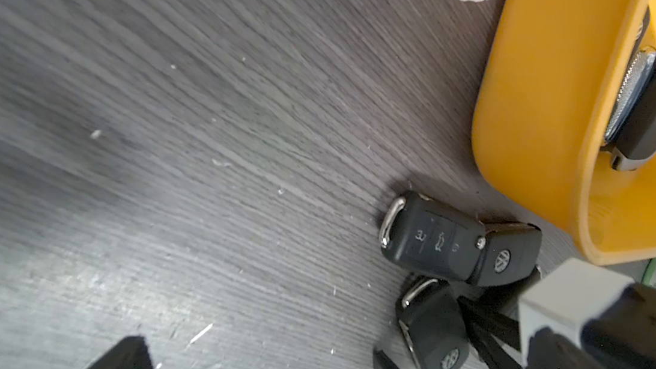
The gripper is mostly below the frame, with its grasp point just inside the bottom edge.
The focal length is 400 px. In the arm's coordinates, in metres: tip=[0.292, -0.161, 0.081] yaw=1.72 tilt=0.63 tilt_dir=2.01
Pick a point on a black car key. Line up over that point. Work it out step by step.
Black car key: at (431, 323)
Going straight down, the gripper lands at: (229, 232)
Offset right in the image ≈ 0.096 m
Offset up in the image ≈ -0.073 m
Image right, in the arm's axes = (cos(yaw), sin(yaw)) = (cos(1.72), sin(1.72)) = (-0.149, 0.989)
Image up, in the arm's axes = (-sin(yaw), cos(yaw)) = (-0.989, -0.149)
Move = offset right × image right + offset up × image up = 0.096 × (-0.149, 0.989) + (-0.073) × (-0.989, -0.149) = (0.058, 0.106) m
New position = tip + move = (0.292, -0.161) + (0.058, 0.106) = (0.350, -0.055) m
Distance to move = √(0.058² + 0.106²) = 0.121 m
Lined up to begin with (within 0.02 m)? 0.121 ≥ 0.02, so no
